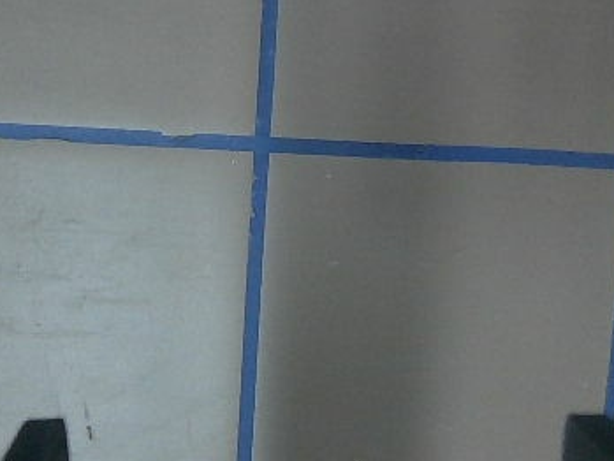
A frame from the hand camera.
<question>For this image, is pixel column 546, row 250 less than 120 centimetres away from the camera? Answer in JSON.</question>
<answer>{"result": true}</answer>
<question>How far apart are pixel column 46, row 391 and pixel column 574, row 120 in real space, point to point, in cm? Answer in JSON.</question>
<answer>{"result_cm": 37.7}</answer>
<question>What's the distance from my viewpoint to pixel column 305, row 282, in cm? Answer in JSON.</question>
<answer>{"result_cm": 52.6}</answer>
<question>Depth reading at pixel column 574, row 120, in cm? Answer in JSON.</question>
<answer>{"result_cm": 52.6}</answer>
<question>Need depth of pixel column 21, row 104 from the camera. [cm] Answer in JSON.</question>
<answer>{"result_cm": 50.0}</answer>
<question>Give me the depth of pixel column 280, row 326. [cm] Answer in JSON.</question>
<answer>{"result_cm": 52.9}</answer>
